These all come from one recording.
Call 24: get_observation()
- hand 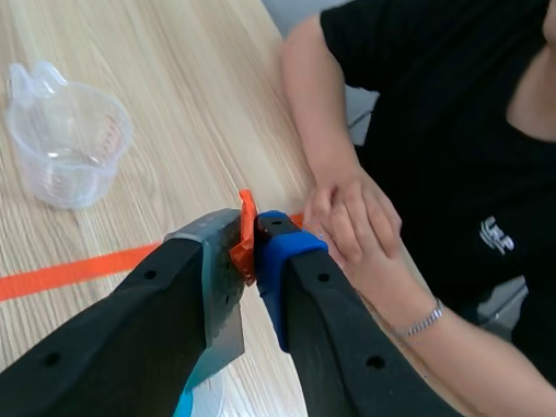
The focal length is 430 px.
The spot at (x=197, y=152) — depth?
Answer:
Around 51 cm
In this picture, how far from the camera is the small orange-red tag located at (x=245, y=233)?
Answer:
Around 12 cm
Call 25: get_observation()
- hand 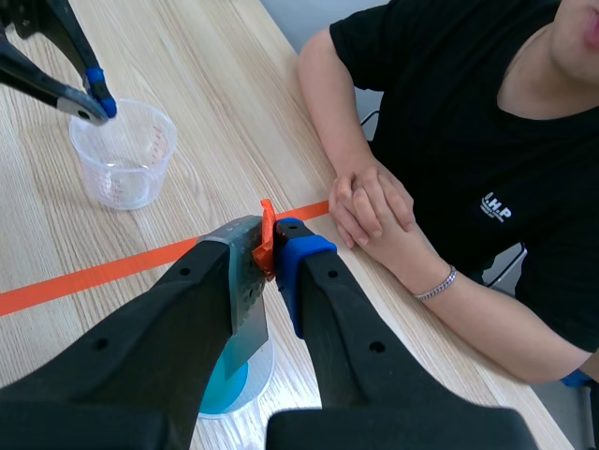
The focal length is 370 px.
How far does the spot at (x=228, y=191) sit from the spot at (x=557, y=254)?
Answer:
Around 44 cm
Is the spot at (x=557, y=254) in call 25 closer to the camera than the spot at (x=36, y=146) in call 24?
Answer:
Nope
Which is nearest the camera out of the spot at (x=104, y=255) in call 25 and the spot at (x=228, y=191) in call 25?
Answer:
The spot at (x=104, y=255) in call 25
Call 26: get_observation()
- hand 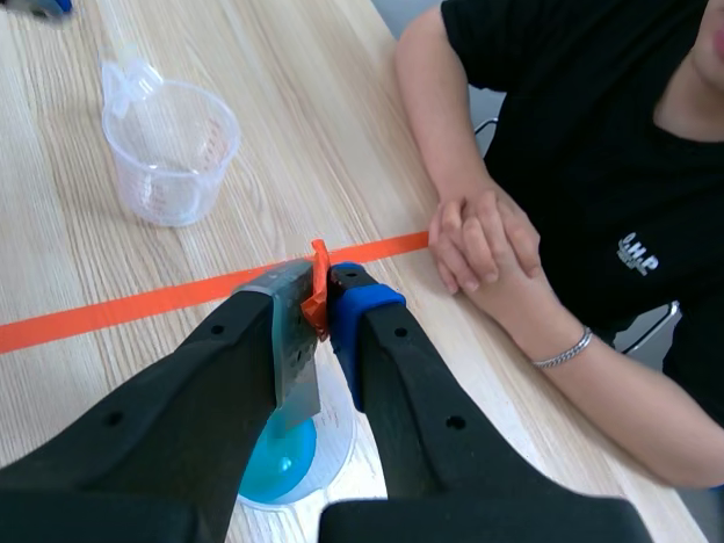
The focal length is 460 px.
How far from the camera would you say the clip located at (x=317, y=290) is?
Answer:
Around 12 cm
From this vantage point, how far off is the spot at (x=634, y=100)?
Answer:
Around 47 cm
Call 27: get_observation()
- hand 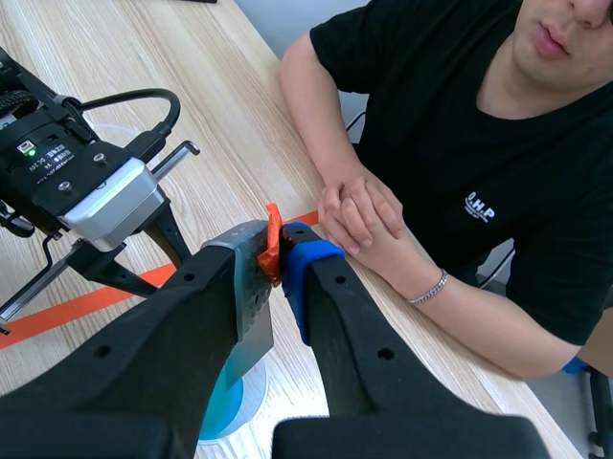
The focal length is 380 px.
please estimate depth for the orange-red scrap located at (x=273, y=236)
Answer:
Around 12 cm
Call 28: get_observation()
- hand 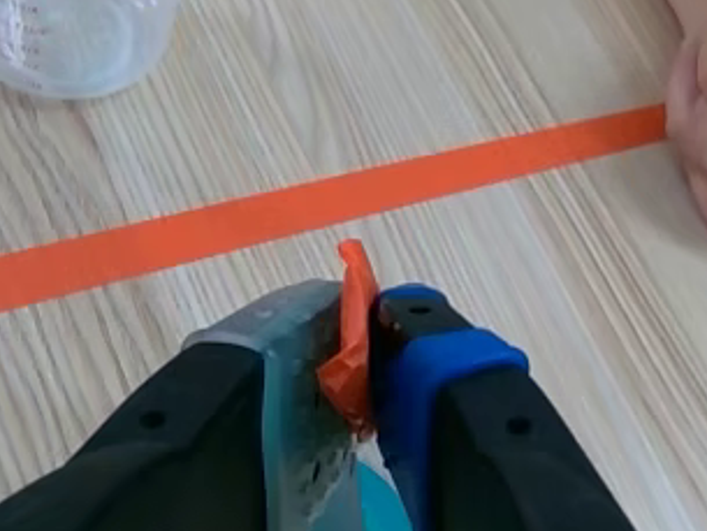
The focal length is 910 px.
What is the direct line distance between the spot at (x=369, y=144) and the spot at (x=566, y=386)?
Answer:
Around 12 cm
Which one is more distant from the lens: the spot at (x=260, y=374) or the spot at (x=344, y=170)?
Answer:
The spot at (x=344, y=170)
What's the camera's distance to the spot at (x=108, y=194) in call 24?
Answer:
Around 44 cm
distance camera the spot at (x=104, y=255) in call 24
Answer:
Around 40 cm
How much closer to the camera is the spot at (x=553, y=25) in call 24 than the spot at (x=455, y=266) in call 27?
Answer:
29 cm
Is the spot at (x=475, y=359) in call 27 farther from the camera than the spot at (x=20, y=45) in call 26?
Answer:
Yep
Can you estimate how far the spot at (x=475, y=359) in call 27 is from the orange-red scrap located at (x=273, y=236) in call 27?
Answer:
Around 49 cm
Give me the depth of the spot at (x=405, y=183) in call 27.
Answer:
Around 64 cm
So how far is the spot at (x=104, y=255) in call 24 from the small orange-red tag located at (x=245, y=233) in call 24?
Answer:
Around 32 cm
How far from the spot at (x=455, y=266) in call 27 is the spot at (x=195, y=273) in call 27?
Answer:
Around 67 cm
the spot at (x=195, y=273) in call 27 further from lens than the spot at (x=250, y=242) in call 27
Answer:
Nope
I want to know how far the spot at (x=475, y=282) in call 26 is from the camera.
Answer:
Around 44 cm
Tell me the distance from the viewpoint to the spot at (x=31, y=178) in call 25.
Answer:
Around 37 cm
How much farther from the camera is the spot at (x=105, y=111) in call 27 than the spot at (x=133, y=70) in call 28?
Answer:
15 cm
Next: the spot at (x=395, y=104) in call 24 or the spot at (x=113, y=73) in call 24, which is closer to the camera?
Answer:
The spot at (x=113, y=73) in call 24
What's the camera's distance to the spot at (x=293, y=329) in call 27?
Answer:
Around 43 cm
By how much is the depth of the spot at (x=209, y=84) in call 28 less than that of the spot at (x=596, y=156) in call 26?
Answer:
14 cm
